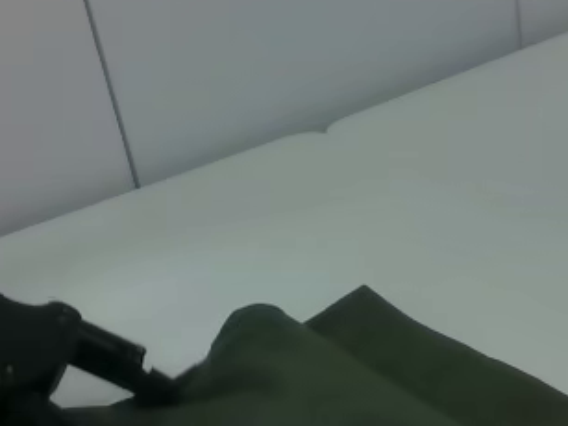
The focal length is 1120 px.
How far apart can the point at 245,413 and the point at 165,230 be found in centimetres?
28.6

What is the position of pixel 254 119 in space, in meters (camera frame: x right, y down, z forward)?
(-0.025, -0.078, 0.945)

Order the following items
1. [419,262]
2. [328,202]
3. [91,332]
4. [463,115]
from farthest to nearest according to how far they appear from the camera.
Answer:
[463,115] > [328,202] > [419,262] > [91,332]

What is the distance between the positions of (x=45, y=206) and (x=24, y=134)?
60 mm

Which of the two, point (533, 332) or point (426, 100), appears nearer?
point (533, 332)

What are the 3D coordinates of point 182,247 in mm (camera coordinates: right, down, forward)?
(-70, 23, 767)

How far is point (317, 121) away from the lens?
972 millimetres

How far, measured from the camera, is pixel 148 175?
0.917 m

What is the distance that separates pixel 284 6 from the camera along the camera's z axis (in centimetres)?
92.9

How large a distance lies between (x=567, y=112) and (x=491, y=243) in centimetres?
22.7

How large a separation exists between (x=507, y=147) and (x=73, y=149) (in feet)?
1.101

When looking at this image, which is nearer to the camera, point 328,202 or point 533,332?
point 533,332

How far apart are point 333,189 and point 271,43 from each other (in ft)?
0.596

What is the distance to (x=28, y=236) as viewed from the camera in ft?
2.788

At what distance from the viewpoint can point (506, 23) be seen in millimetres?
1028

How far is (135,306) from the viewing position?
69.2 cm

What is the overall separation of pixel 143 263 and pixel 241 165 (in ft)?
0.569

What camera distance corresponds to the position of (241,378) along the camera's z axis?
562 millimetres

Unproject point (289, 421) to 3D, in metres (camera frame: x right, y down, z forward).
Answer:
(0.003, 0.098, 0.521)

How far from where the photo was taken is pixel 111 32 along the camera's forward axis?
34.42 inches

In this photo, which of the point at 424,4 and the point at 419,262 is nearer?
the point at 419,262

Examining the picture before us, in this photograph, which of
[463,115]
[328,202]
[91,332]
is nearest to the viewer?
[91,332]

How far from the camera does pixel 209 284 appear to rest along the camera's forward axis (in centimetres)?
69.9
